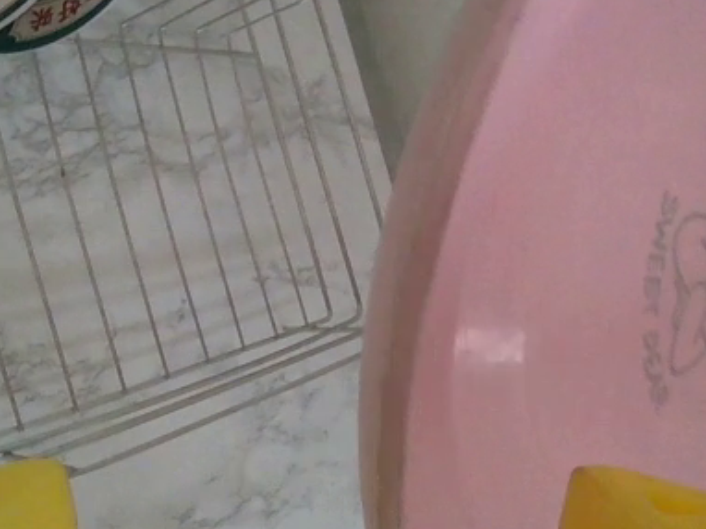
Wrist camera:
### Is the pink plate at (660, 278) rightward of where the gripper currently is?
yes

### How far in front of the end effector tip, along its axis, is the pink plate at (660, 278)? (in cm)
4.9 cm from the fingertips.

